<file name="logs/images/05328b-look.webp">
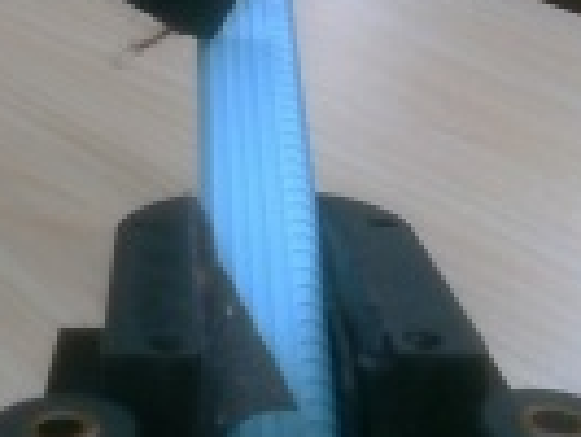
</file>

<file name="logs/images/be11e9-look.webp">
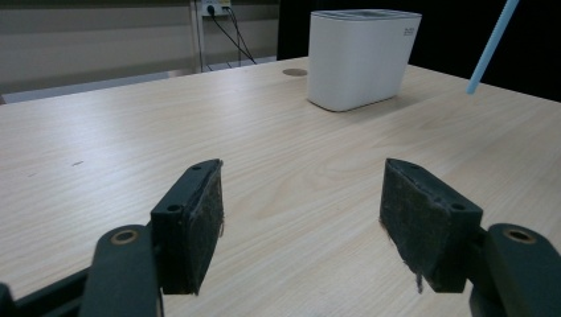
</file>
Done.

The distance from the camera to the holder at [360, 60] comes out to thirty-four centimetres.
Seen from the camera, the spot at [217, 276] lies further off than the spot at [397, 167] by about seven centimetres.
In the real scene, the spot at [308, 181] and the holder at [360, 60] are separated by eighteen centimetres, point to point.
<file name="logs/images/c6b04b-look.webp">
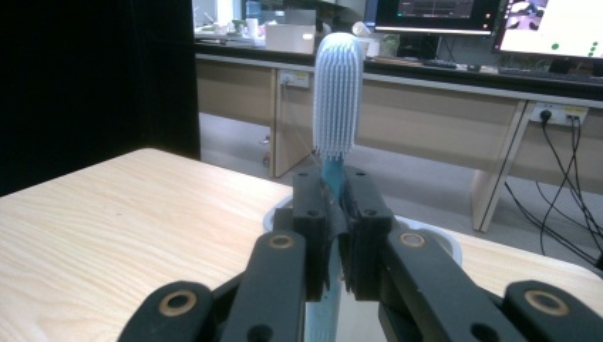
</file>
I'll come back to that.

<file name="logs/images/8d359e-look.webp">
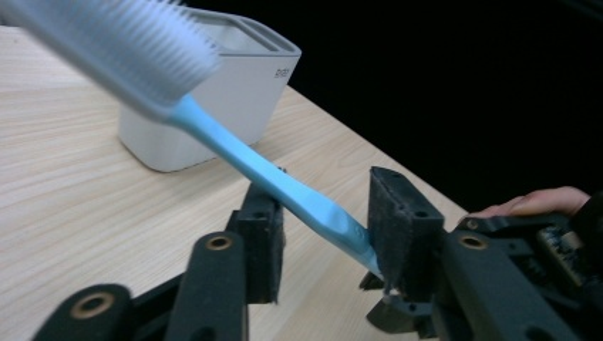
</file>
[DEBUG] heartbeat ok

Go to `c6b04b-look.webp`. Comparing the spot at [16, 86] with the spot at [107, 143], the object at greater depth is the spot at [107, 143].
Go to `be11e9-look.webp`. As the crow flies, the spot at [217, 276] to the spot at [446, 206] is fourteen centimetres.
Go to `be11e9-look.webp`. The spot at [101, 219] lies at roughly twenty centimetres from the camera.
